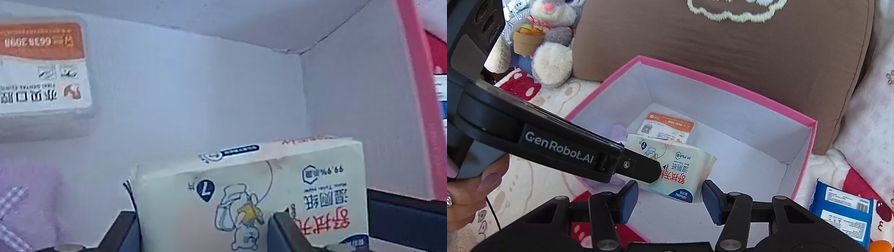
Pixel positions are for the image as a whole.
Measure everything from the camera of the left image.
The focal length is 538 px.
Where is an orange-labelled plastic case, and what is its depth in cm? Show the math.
Pixel: (8, 80)
Edges: (6, 21), (11, 139)
Size in the image = sqrt((11 - 6)^2 + (139 - 21)^2) = 118 px
Actual size: about 5.9 cm
Depth = focal length * actual size / size in the image = 538 * 5.9 / 118 = 26.9 cm
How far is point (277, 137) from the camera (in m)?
0.337
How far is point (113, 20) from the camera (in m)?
0.320
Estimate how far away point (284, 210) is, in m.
0.160
